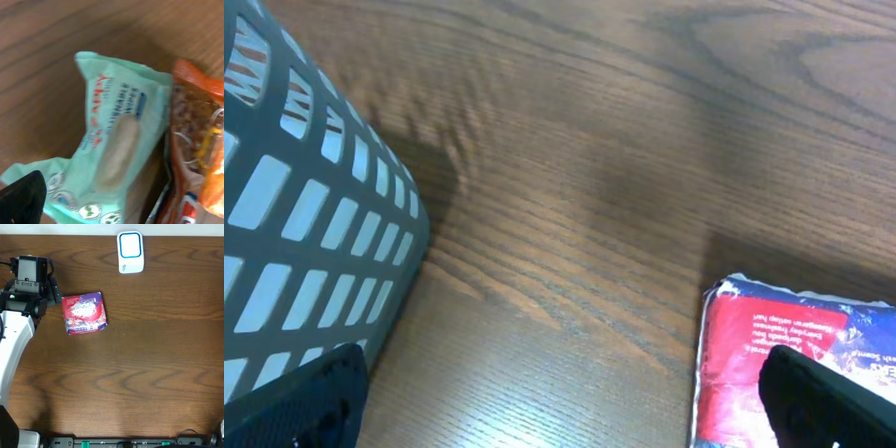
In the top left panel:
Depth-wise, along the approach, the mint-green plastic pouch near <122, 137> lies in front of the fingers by 2.5 centimeters.
